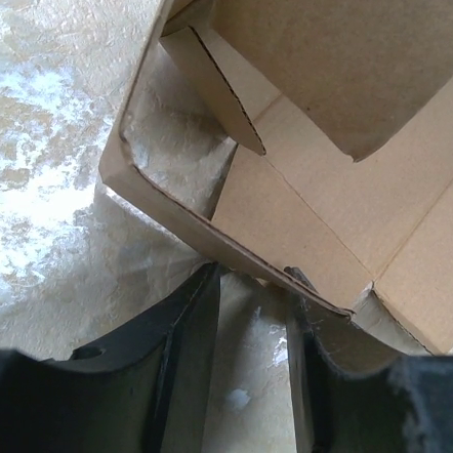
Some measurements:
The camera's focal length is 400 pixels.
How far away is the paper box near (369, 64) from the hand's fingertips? About 0.097 meters.
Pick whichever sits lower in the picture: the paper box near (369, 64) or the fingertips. The fingertips.
